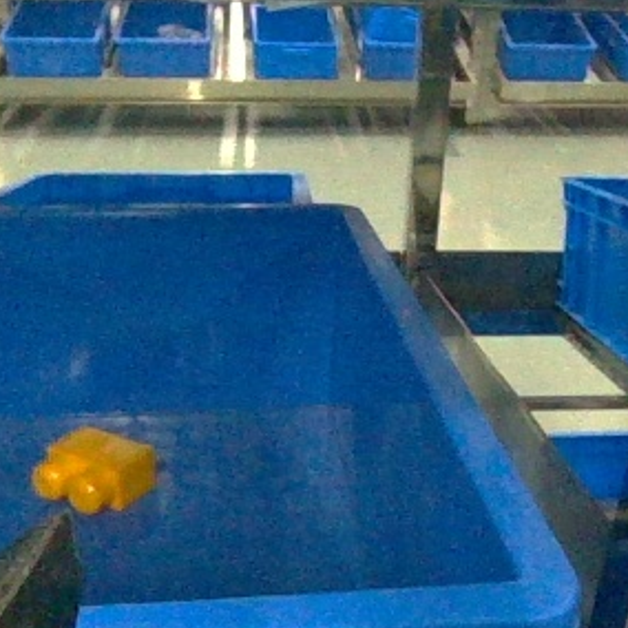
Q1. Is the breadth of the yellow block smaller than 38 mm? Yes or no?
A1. No.

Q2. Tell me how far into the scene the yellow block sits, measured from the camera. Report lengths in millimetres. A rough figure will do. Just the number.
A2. 580

